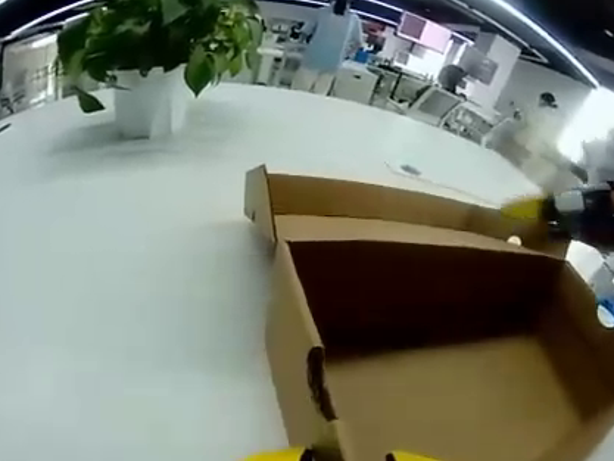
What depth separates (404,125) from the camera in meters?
0.884

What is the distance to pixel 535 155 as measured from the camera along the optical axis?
8.703 ft

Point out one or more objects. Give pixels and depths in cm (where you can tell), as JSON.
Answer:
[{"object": "potted plant", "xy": [159, 36]}, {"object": "white bench", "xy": [41, 308]}, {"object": "box", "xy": [454, 367], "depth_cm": 18.7}]

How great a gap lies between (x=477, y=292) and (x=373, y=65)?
4852 mm

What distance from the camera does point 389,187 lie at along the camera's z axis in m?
0.315

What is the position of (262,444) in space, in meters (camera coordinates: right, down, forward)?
(-0.029, 0.118, 0.144)

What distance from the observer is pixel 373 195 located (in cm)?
31.1

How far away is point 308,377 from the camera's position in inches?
4.13

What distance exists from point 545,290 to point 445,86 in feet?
7.979

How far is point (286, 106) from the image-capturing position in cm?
74.6

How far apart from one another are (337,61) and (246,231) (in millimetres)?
2533

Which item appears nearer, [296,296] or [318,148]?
[296,296]

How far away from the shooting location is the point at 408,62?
279.1 cm

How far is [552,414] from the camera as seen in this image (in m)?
0.154

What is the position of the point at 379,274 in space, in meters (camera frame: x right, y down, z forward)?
(0.042, 0.025, 0.176)

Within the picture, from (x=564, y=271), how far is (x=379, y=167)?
0.355 meters

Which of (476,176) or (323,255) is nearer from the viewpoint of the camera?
(323,255)

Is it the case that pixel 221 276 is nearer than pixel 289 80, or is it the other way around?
pixel 221 276
